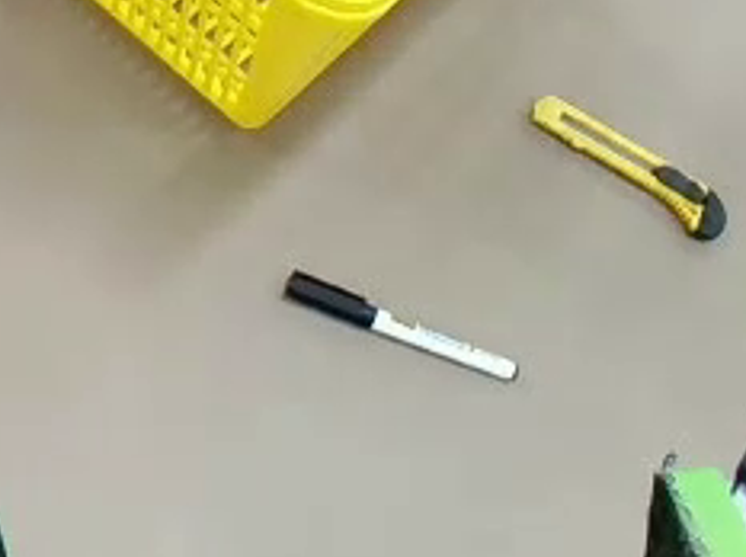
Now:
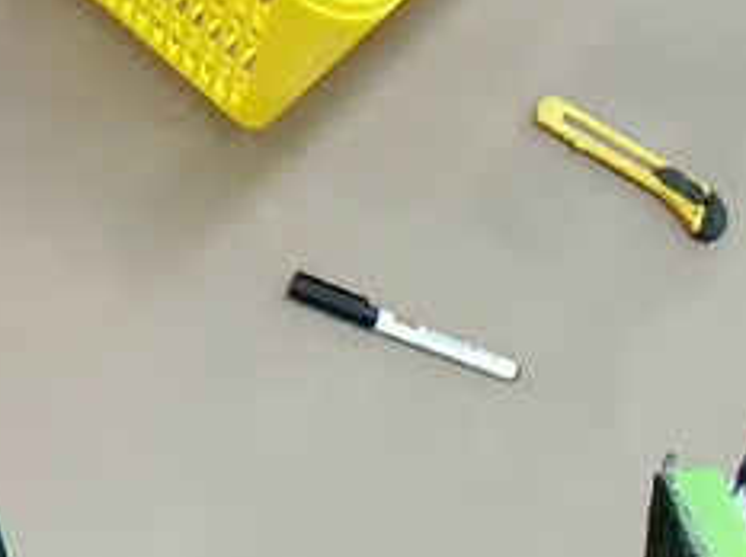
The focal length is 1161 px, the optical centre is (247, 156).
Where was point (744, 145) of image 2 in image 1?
[742, 144]
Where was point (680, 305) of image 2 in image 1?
[678, 304]
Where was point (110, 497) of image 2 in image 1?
[107, 498]
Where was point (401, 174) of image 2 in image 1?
[398, 173]
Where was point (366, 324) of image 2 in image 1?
[364, 324]
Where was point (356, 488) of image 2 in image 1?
[354, 488]
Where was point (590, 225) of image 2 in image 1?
[588, 224]
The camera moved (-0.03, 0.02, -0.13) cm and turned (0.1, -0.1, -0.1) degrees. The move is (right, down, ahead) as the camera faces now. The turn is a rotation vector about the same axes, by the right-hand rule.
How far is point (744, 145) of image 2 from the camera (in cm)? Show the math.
Same point in image 1: (742, 144)
Lens distortion: too large to triangulate
Depth ≈ 74.9 cm
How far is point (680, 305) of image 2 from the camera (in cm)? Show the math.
Same point in image 1: (678, 304)
Lens distortion: too large to triangulate
Depth ≈ 67.8 cm
